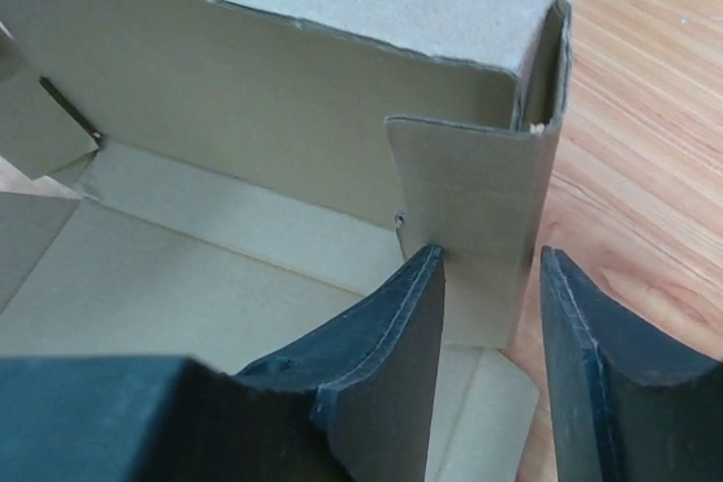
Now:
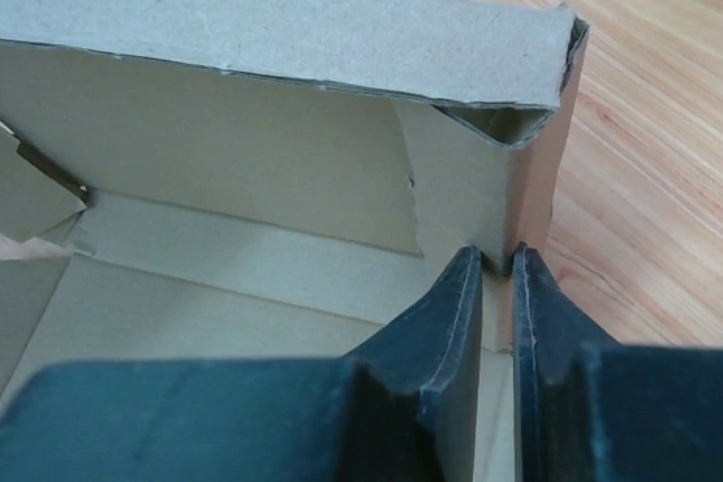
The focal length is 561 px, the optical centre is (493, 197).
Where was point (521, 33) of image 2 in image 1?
moved
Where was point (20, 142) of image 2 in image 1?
[42, 75]
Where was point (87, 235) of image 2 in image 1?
[97, 180]
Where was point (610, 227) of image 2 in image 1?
[582, 146]
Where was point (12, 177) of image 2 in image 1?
[35, 108]
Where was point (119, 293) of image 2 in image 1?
[130, 226]
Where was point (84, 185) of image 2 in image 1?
[97, 132]
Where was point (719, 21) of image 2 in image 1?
out of view
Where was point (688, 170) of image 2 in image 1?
[646, 97]
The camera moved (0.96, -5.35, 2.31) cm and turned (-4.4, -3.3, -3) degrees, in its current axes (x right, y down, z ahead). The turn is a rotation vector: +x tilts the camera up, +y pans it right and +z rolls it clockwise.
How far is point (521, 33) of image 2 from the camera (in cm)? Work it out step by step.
Same point in image 1: it moved, so can't triangulate
Depth by eye: about 10.3 cm
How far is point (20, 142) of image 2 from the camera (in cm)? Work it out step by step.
Same point in image 1: (42, 75)
Lens distortion: small
Without the rotation = (42, 75) rotated by (4.4, 3.3, 3) degrees = (92, 13)
Disparity in y = 13 - 142 = -129 px
Pixels from centre = 13 - 197 = -184 px
Depth = (focal length * move down - pixels from centre * move ahead) / disparity = (561 * (-5.35) - (-184) * 2.31) / (-129) = (-3001.35 - (-425.04)) / (-129) = -2576.31 / (-129) = 20.0 cm
